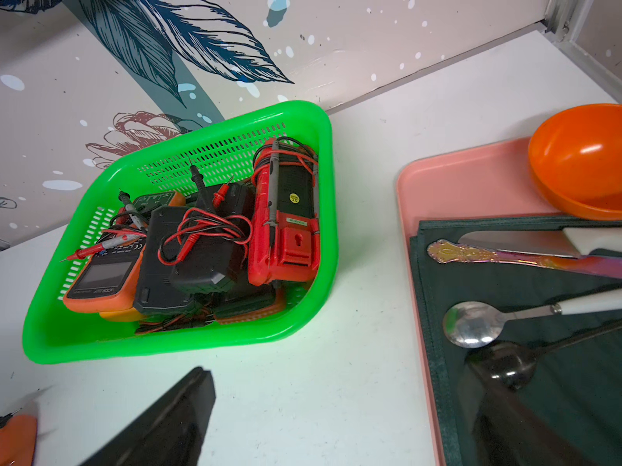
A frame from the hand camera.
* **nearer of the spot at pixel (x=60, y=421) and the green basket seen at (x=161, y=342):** green basket seen at (x=161, y=342)
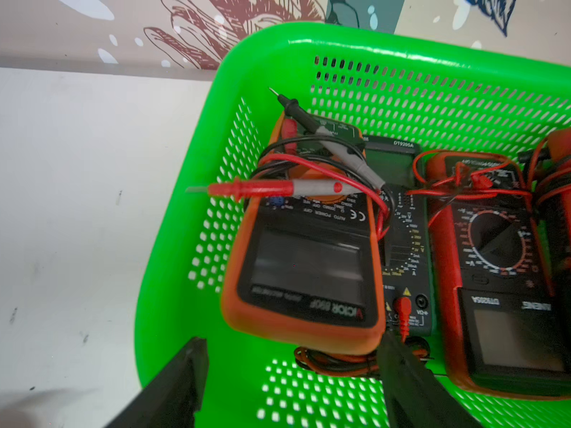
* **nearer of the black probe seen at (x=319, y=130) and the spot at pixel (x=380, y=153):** black probe seen at (x=319, y=130)
